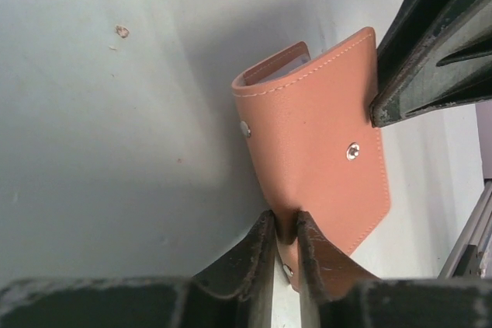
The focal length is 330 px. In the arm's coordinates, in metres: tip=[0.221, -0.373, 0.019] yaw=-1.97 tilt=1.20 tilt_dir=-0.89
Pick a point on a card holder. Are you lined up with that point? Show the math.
Card holder: at (305, 96)
Going straight down, the gripper lands at: (265, 218)
Error right in the picture ≈ -0.018 m, after correcting for the viewing angle (in raw pixels, the point is right of the landing spot)
Error up in the picture ≈ 0.046 m
Picture right, in the arm's axes = (cos(yaw), sin(yaw)) = (cos(-1.97), sin(-1.97)) = (-0.389, -0.921)
Picture up, in the arm's axes = (-sin(yaw), cos(yaw)) = (0.921, -0.389)
Move = error right × picture right + error up × picture up = -0.018 × (-0.389, -0.921) + 0.046 × (0.921, -0.389) = (0.049, -0.001) m
Target = tip + move = (0.221, -0.373) + (0.049, -0.001) = (0.270, -0.374) m
Distance to move = √(0.049² + (-0.001)²) = 0.049 m
Lined up (within 0.02 m)? 0.049 ≥ 0.02, so no
